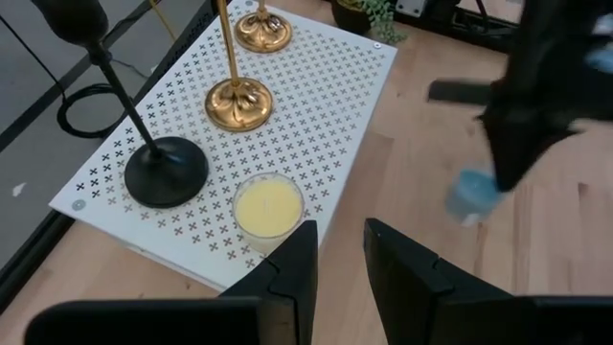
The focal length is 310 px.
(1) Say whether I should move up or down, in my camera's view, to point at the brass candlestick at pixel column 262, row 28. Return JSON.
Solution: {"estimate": "up"}
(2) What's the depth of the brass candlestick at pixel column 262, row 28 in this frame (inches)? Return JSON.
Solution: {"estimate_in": 13.7}
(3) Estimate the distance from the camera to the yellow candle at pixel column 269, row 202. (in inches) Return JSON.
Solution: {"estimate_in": 8.8}
